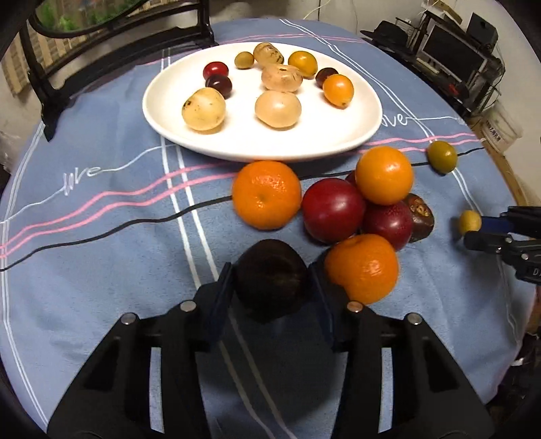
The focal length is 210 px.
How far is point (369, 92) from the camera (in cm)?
19.3
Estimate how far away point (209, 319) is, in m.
0.072
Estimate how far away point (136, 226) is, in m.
0.133
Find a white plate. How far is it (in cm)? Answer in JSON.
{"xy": [325, 130], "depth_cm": 18.5}
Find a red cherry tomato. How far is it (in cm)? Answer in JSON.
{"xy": [216, 67], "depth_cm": 19.2}
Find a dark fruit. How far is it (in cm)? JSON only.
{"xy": [333, 206], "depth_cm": 11.6}
